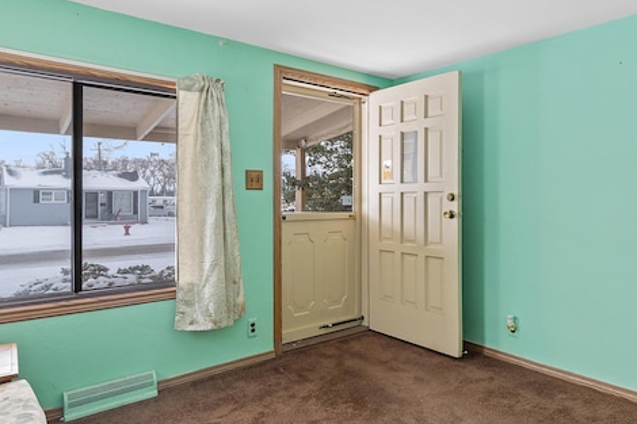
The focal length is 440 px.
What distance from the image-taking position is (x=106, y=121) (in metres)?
2.73

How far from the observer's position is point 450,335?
10.6 ft

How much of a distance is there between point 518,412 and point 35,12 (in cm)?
339

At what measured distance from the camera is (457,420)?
236 cm

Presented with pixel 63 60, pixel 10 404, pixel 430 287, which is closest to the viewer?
pixel 10 404

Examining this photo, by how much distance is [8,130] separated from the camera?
95.7 inches

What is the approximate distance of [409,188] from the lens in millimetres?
3469

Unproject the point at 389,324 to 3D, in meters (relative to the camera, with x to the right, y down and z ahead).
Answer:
(0.61, 0.95, 3.74)

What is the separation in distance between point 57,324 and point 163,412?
750 mm

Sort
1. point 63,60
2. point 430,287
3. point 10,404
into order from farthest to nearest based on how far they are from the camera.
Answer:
point 430,287 > point 63,60 > point 10,404

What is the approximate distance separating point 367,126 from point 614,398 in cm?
261

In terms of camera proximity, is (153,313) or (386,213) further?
(386,213)

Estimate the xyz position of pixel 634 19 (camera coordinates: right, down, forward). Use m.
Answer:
(1.86, -1.13, 2.42)

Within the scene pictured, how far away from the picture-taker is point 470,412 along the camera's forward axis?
244cm

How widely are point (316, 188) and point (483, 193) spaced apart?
1393mm

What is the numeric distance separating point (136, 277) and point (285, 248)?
1155 mm

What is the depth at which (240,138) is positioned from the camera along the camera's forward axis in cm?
307

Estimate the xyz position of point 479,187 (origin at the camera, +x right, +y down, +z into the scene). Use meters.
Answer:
(1.25, -0.19, 3.32)

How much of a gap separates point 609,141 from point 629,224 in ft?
1.68

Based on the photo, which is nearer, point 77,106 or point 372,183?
point 77,106

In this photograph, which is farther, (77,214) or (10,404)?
(77,214)

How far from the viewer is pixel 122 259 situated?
2.82m

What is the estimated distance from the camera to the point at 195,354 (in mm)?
2952
